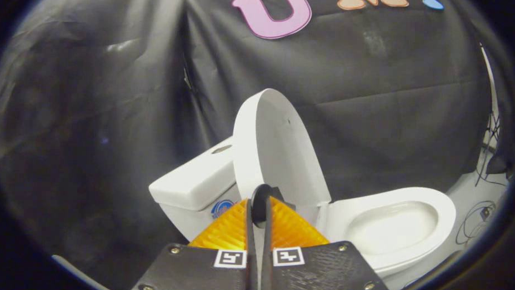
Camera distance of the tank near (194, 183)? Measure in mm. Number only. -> 209
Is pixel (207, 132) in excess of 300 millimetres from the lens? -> Yes
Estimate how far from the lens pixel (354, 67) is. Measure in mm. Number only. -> 544
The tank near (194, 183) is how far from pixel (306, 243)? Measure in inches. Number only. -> 6.4
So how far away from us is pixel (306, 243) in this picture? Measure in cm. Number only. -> 8.4
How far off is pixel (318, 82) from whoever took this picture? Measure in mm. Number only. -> 624
